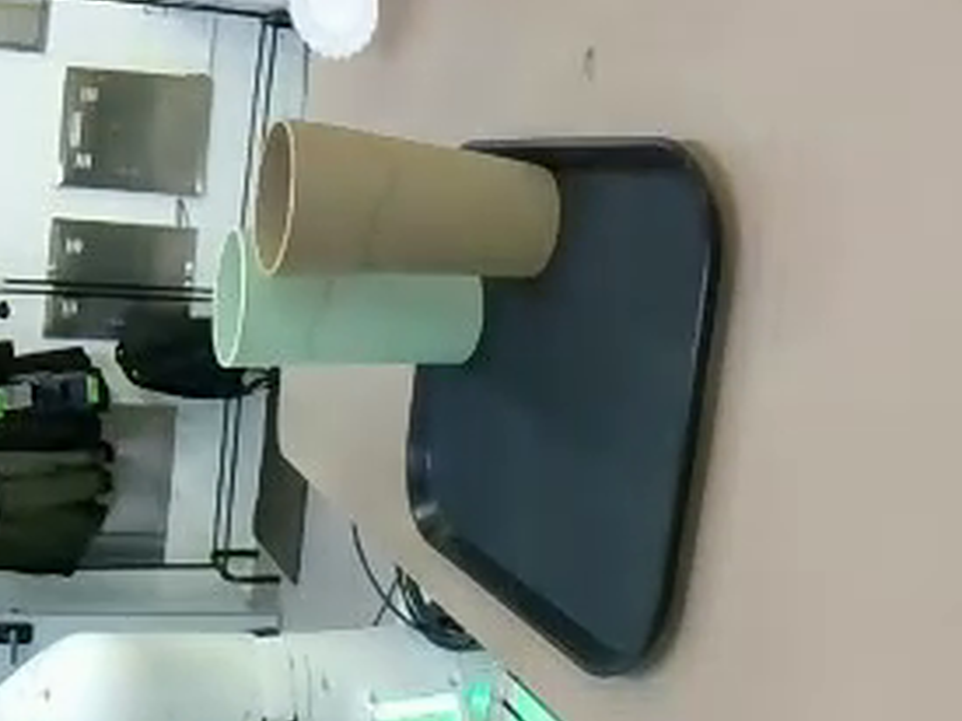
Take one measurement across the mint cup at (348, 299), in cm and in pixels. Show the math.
Actual span ≈ 16.5 cm
Edges: (215, 299), (481, 299)
Span in pixels = 481 − 215 = 266 px
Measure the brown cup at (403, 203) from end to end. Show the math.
Actual span ≈ 16.9 cm
Edges: (258, 196), (558, 211)
Span in pixels = √((558 − 258)² + (211 − 196)²) = 300 px
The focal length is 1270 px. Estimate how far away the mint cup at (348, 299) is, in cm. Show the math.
Distance from the camera = focal length × actual span / span in pixels = 1270 × 16.5 / 266 = 78.8 cm
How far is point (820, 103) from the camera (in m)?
0.47
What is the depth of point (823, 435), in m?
0.48
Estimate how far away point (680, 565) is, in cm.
57.3
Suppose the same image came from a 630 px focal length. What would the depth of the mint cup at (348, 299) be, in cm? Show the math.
Distance from the camera = focal length × actual span / span in pixels = 630 × 16.5 / 266 = 39.1 cm
